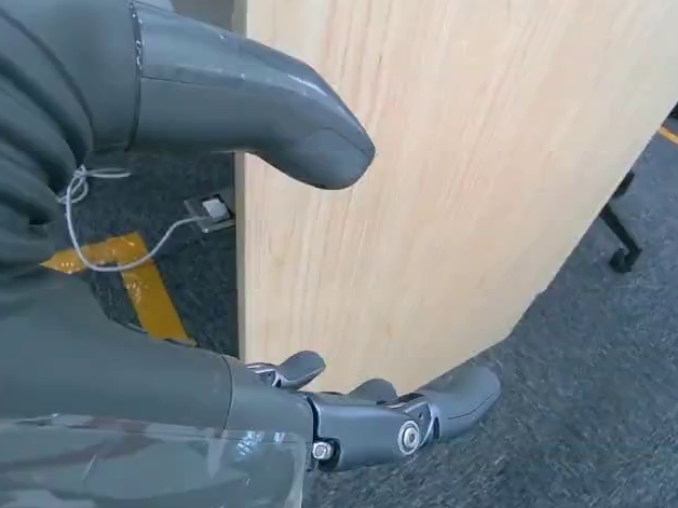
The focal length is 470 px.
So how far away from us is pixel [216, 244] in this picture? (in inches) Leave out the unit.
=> 39.8
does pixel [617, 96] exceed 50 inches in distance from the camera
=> No
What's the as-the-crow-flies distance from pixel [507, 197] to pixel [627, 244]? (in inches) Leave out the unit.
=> 31.9
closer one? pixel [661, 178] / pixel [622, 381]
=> pixel [622, 381]
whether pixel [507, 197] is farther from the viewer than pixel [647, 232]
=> No
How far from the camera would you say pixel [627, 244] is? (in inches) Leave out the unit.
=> 43.5
